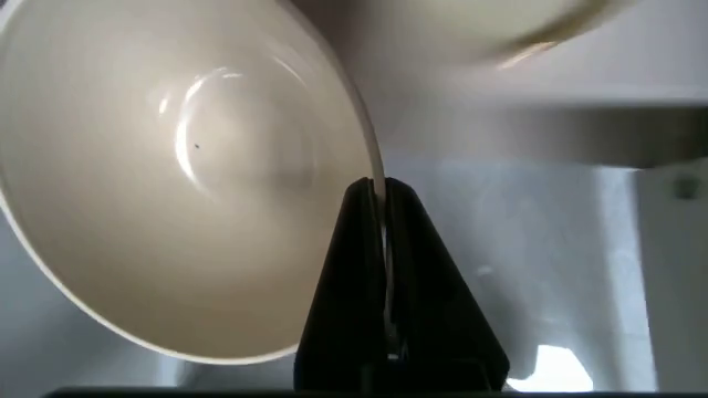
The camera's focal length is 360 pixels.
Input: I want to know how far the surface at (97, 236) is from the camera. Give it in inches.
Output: about 6.7 inches
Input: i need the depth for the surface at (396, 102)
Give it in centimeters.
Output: about 50.6 centimeters
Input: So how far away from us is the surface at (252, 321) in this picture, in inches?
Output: about 6.2 inches
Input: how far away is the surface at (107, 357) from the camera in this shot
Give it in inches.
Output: about 27.4 inches
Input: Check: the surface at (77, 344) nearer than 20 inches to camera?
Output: no
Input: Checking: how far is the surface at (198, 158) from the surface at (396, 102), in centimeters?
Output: about 36.3 centimeters
